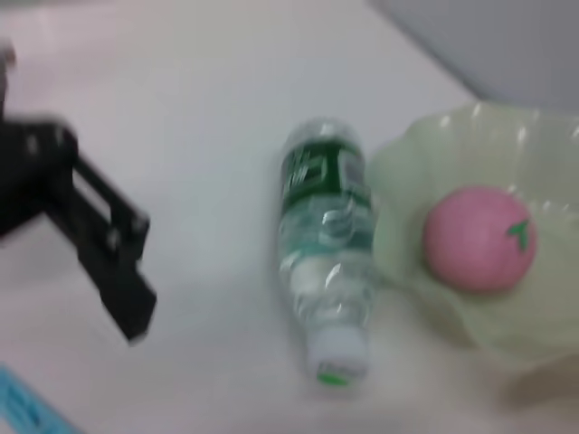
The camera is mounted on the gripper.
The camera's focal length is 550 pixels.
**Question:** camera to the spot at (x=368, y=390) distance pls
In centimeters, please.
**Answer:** roughly 30.0 cm

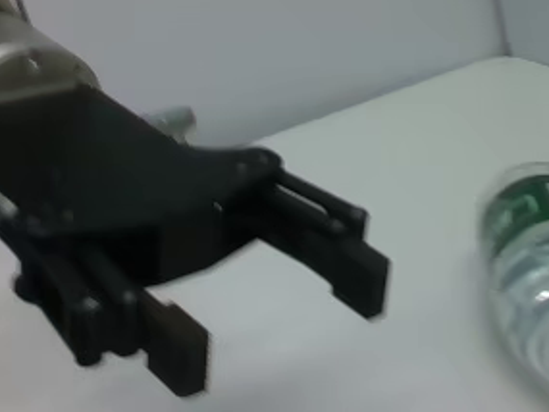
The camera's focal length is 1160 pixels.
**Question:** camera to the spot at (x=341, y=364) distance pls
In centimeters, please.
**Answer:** roughly 54.4 cm

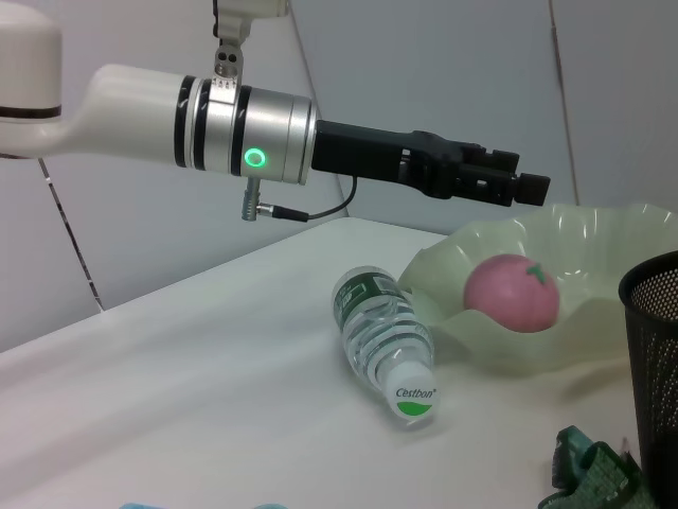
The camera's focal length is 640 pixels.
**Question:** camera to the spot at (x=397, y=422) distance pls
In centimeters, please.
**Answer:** roughly 41.3 cm

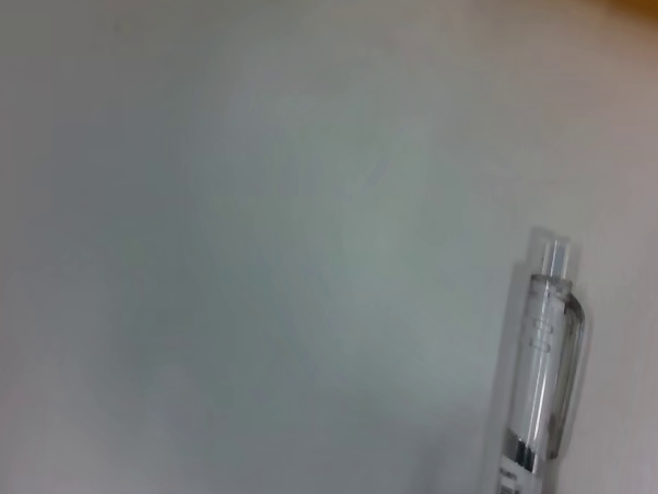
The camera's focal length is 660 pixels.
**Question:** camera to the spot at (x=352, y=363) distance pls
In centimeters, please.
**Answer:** roughly 19.0 cm

